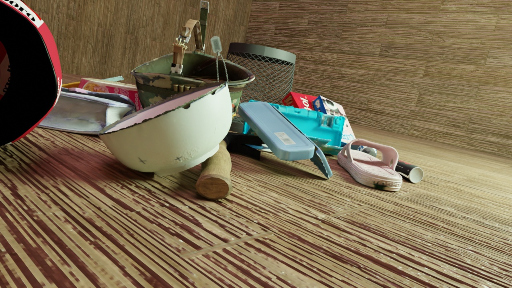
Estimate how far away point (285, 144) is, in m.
0.60
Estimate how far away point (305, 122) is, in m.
0.75
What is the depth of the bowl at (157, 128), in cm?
42.6
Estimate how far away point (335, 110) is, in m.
0.93
